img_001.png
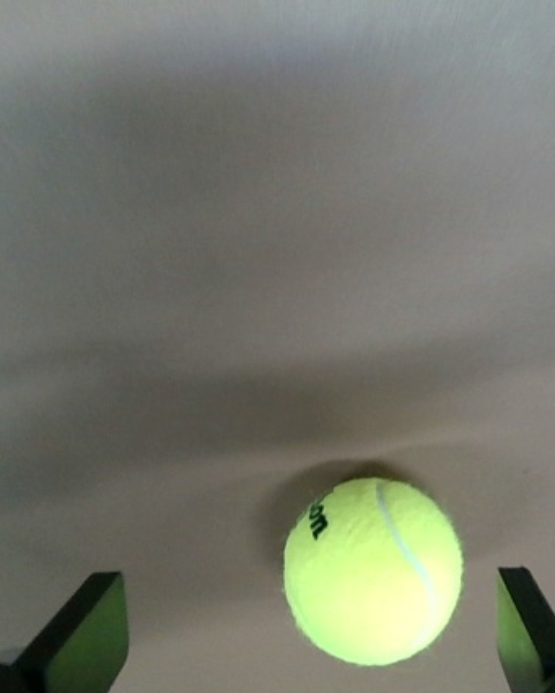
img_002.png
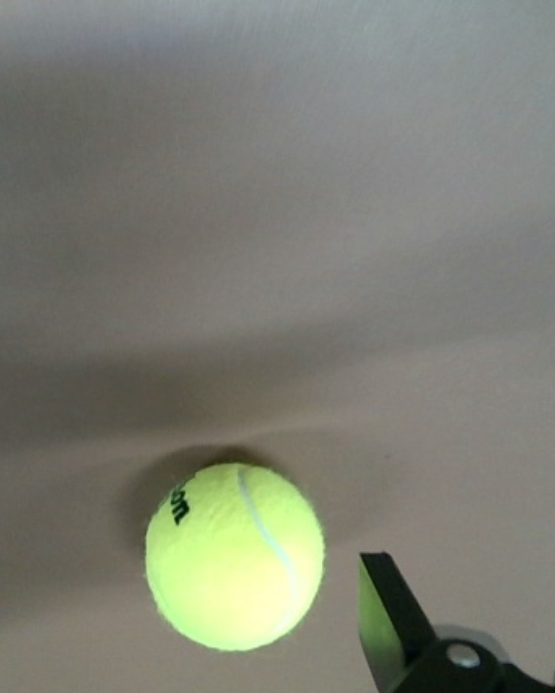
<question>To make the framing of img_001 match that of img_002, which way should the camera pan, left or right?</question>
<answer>right</answer>
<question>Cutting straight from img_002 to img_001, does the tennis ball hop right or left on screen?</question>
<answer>right</answer>
